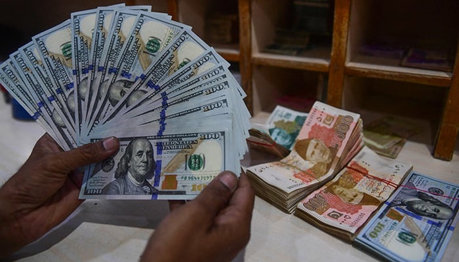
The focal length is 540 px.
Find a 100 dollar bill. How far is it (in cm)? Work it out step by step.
Position in the image: (160, 167)
Edges: (82, 184), (228, 151)
Size in pixels = sqrt((228 - 82)**2 + (184 - 151)**2) = 150 px
Real size ~ 15.8 cm
Depth = focal length * real size / size in pixels = 540 * 15.8 / 150 = 56.9 cm
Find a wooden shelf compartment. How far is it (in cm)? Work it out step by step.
Position in the image: (396, 103)
Edges: (343, 89), (440, 114)
Size in pixels = sqrt((440 - 343)**2 + (114 - 89)**2) = 100 px
Real size ~ 15.7 cm
Depth = focal length * real size / size in pixels = 540 * 15.7 / 100 = 84.8 cm
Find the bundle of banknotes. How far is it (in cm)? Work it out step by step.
Position in the image: (310, 156)
Edges: (263, 198), (356, 113)
Size in pixels = sqrt((356 - 263)**2 + (198 - 113)**2) = 126 px
Real size ~ 15.3 cm
Depth = focal length * real size / size in pixels = 540 * 15.3 / 126 = 65.6 cm
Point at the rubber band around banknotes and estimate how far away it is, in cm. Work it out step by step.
Position in the image: (376, 177)
Edges: (347, 166), (398, 186)
Size in pixels = sqrt((398 - 347)**2 + (186 - 166)**2) = 55 px
Real size ~ 6.3 cm
Depth = focal length * real size / size in pixels = 540 * 6.3 / 55 = 61.9 cm
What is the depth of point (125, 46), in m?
0.60
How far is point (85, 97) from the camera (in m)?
0.59
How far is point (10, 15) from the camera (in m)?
0.88
